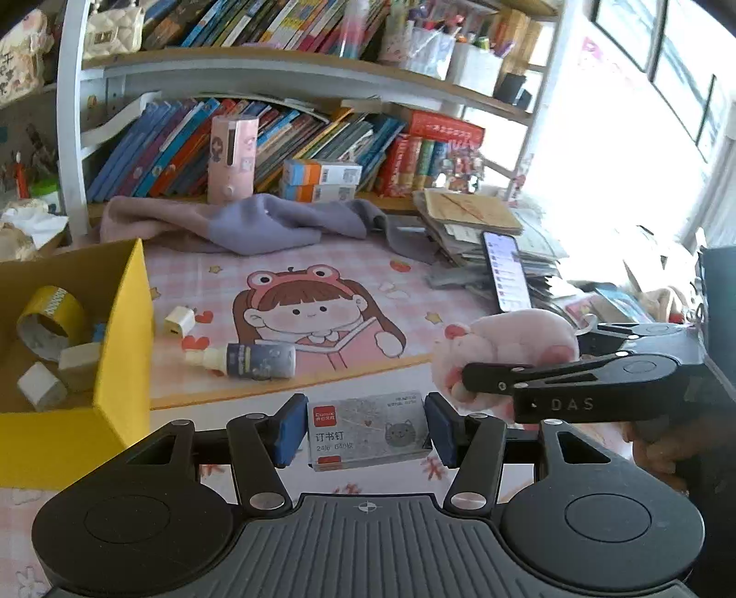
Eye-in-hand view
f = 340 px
how far away is point [378, 470] from the camera in this shot
=> 28.6 cm
How far is point [372, 353] to point [273, 170]?
=> 42.7 cm
Is point [172, 117] more in the foreground than point [606, 212]? Return a boolean.
=> true
At what distance from the camera does point [273, 170] appear?
=> 60.2 cm
Find out if point [265, 210] is farther than 90 cm from the camera
Return a boolean.
=> false
